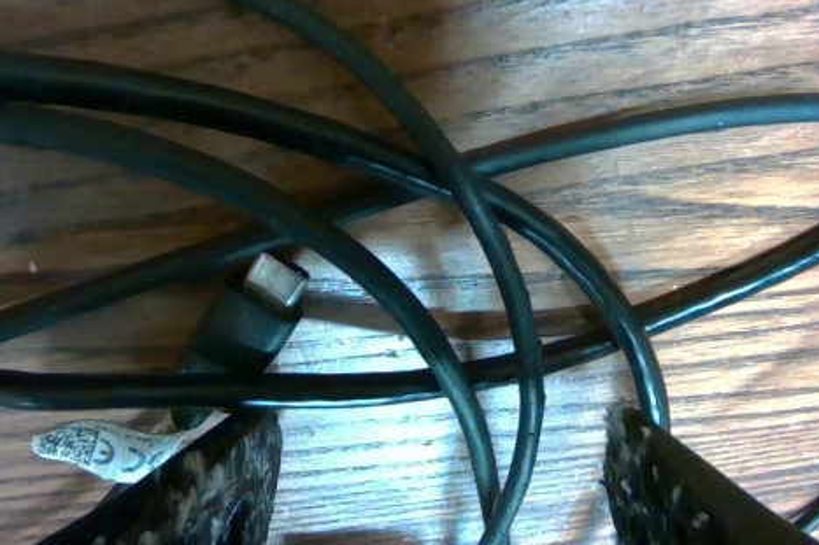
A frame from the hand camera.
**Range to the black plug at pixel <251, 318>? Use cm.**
8.4 cm

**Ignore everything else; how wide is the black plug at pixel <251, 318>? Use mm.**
12 mm

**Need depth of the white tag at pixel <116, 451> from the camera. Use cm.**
8.5 cm

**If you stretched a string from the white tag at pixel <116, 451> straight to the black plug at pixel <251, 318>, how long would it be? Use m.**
0.030 m

